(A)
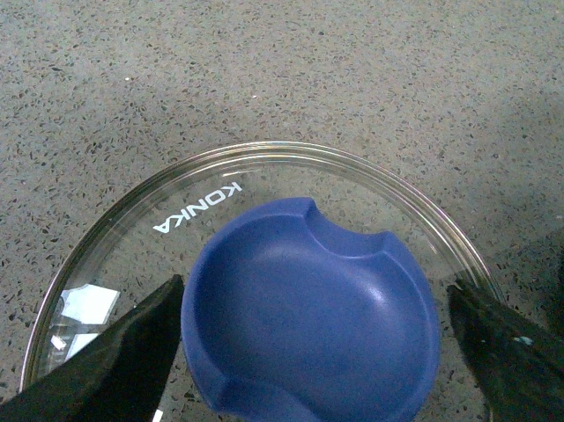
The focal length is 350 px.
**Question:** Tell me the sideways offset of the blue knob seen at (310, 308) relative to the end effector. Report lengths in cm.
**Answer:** left 0.2 cm

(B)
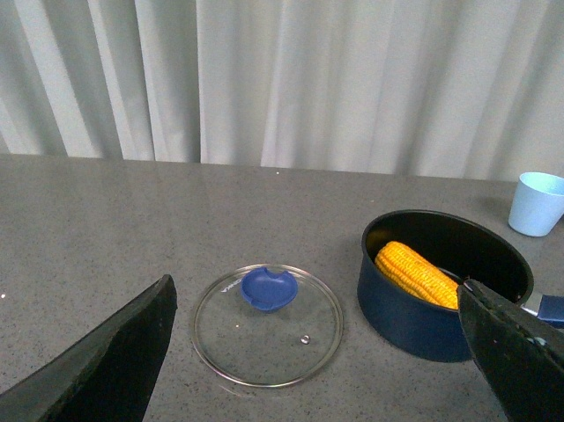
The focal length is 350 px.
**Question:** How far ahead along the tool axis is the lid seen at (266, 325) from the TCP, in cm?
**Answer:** 19.9 cm

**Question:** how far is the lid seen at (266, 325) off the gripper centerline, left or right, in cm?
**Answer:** left 2.5 cm

